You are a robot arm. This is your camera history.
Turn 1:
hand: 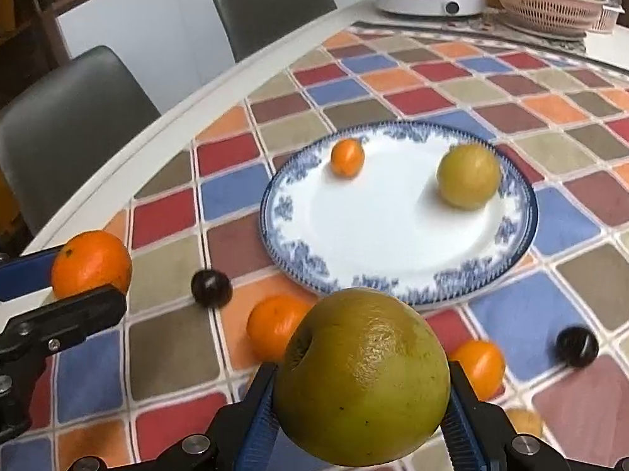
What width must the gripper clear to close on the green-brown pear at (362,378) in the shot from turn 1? The green-brown pear at (362,378) in the shot from turn 1: about 4.5 cm.
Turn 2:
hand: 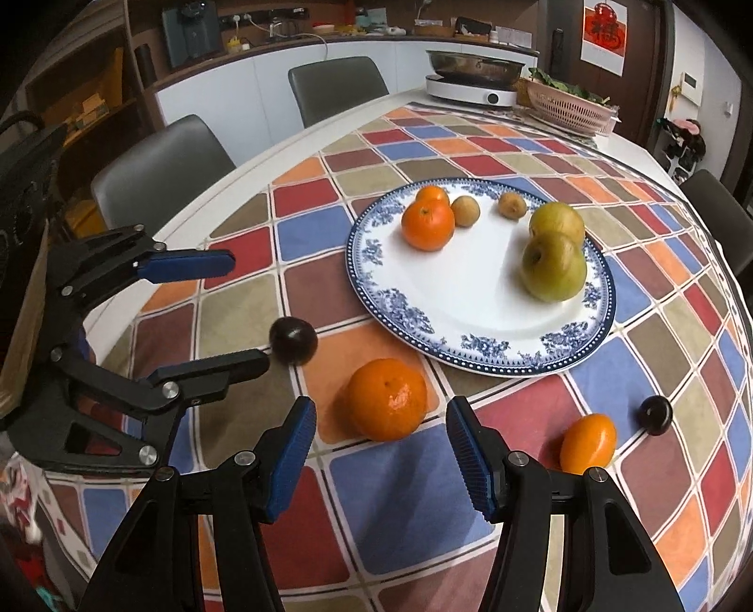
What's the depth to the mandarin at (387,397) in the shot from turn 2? Somewhere near 12.3 cm.
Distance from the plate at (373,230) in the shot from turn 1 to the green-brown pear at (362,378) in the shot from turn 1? 21.2 cm or so.
